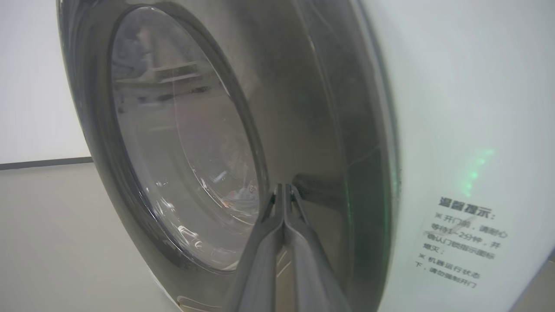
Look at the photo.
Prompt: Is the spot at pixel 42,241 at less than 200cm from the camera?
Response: Yes

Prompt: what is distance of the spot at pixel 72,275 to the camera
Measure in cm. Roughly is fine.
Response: ~67cm

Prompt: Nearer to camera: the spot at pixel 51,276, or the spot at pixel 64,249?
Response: The spot at pixel 51,276

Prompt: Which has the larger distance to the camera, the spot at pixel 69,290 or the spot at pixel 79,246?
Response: The spot at pixel 79,246

